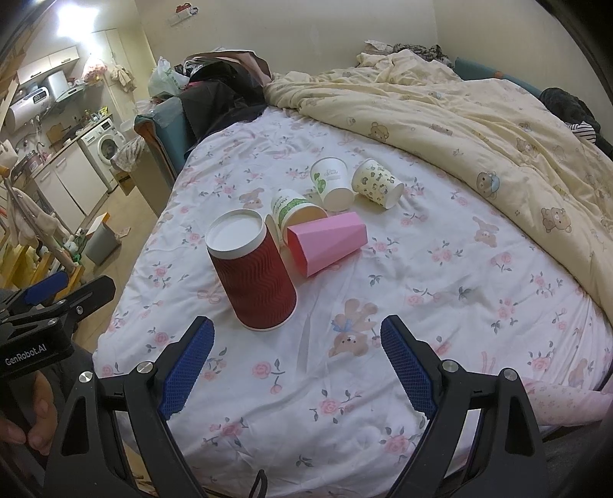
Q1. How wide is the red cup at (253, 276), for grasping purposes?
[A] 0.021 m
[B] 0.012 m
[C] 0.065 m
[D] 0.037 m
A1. C

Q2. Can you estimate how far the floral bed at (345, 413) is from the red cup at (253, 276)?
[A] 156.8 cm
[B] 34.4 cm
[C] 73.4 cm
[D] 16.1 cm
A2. D

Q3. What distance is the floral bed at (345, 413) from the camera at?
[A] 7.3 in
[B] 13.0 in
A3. A

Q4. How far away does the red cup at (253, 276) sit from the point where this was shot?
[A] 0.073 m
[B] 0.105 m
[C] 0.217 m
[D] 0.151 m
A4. C

